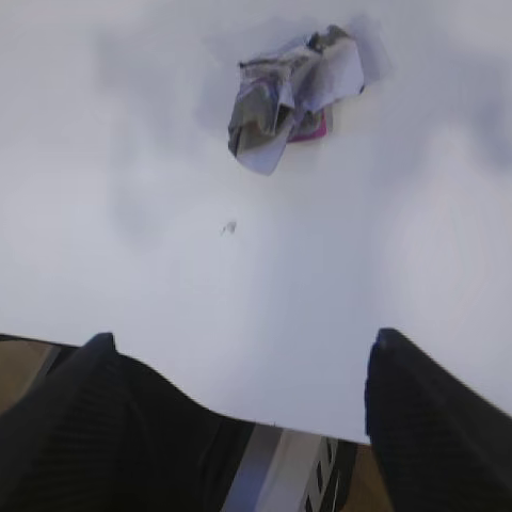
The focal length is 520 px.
Q1. How wide do my fingers need to spread to hold the crumpled paper ball?
A1. 1.5 in

Q2. The length of the crumpled paper ball is what?
A2. 2.3 in

